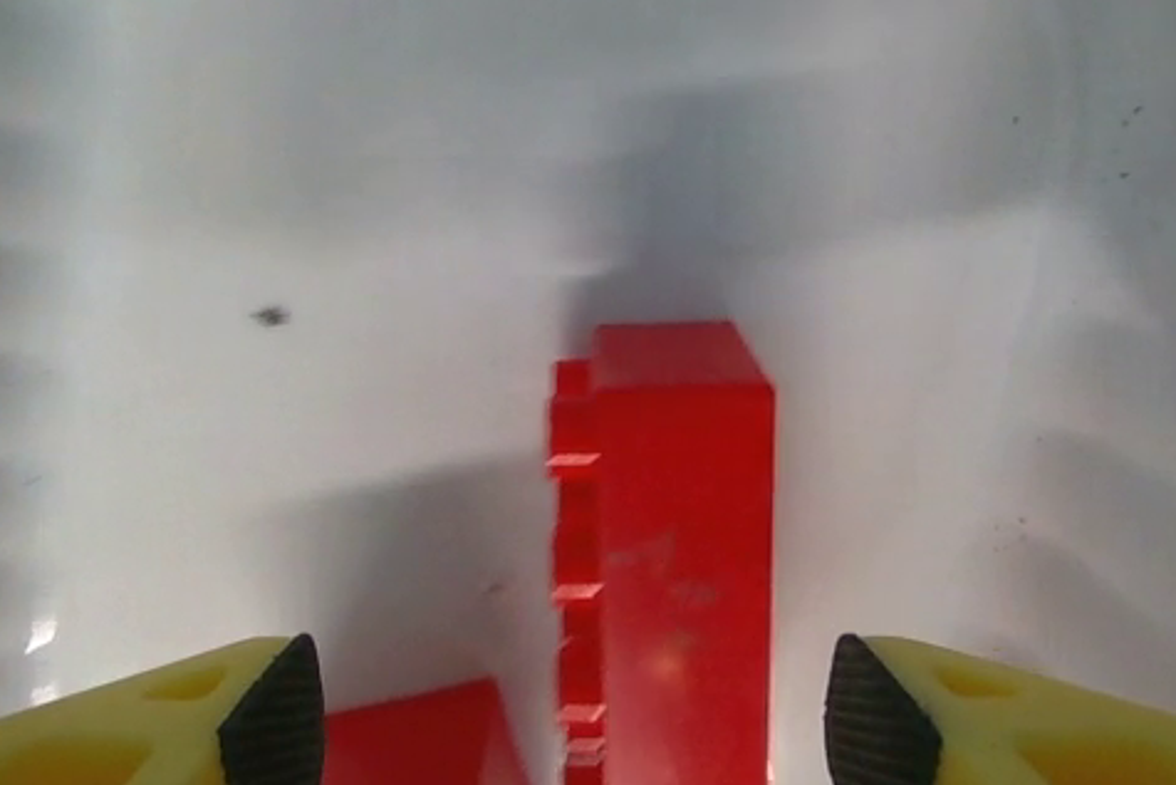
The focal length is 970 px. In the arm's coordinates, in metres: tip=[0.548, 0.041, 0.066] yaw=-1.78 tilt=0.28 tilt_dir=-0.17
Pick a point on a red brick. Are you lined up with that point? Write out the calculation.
Red brick: at (669, 588)
Going straight down, the gripper lands at: (576, 615)
Error right in the picture ~ 0.011 m
Error up in the picture ~ 0.003 m
Picture right, in the arm's axes = (cos(yaw), sin(yaw)) = (cos(-1.78), sin(-1.78)) = (-0.208, -0.978)
Picture up, in the arm's axes = (-sin(yaw), cos(yaw)) = (0.978, -0.208)
Move = error right * picture right + error up * picture up = 0.011 * (-0.208, -0.978) + 0.003 * (0.978, -0.208) = (0.001, -0.011) m
Goal = tip + move = (0.548, 0.041) + (0.001, -0.011) = (0.549, 0.030) m
Distance to move = sqrt(0.001**2 + (-0.011)**2) = 0.011 m
Lined up (within 0.02 m)? 0.011 < 0.02, so yes
